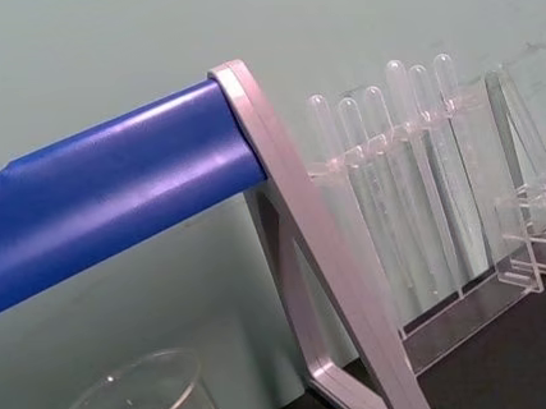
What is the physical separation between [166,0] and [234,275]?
21.6cm

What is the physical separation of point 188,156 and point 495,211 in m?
0.36

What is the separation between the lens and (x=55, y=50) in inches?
13.20

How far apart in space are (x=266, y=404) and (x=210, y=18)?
0.33 meters

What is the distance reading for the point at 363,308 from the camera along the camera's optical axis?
0.31m

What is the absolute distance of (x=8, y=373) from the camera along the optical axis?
0.36 m

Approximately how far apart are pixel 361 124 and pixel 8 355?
335 mm

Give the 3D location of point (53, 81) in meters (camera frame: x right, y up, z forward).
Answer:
(-0.148, 0.083, 0.339)

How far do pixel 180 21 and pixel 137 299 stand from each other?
0.21m

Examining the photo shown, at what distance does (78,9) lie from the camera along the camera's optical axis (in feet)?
1.10

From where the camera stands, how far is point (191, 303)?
0.40 meters

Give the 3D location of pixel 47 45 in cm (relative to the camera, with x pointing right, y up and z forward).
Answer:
(-14.9, 10.6, 33.3)

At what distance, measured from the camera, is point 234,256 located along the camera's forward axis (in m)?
0.41

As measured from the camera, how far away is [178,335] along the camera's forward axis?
0.41m

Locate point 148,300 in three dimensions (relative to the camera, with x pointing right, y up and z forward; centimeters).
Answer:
(-9.5, -7.4, 38.6)

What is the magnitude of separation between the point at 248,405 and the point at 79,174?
275 millimetres

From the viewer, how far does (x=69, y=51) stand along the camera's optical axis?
13.35 inches

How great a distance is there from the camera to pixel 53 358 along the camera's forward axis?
1.208ft
